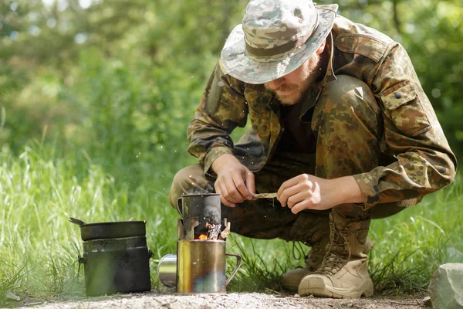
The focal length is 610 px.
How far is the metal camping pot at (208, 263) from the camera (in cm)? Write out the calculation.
Endpoints: (176, 265), (240, 265)
Real size ≈ 28.4 cm
Size in the image = 240 − 176 = 64 px
Distance = focal length × real size / size in the image = 610 × 28.4 / 64 = 270.7 cm
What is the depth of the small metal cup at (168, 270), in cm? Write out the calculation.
Endpoints: (168, 253), (167, 287)
Real size ≈ 16.3 cm
Size in the image = √((168 − 167)² + (287 − 253)²) = 34 px
Distance = focal length × real size / size in the image = 610 × 16.3 / 34 = 292.4 cm
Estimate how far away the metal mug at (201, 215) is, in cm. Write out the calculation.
Endpoints: (178, 209), (221, 209)
Real size ≈ 19.6 cm
Size in the image = 221 − 178 = 43 px
Distance = focal length × real size / size in the image = 610 × 19.6 / 43 = 278.0 cm
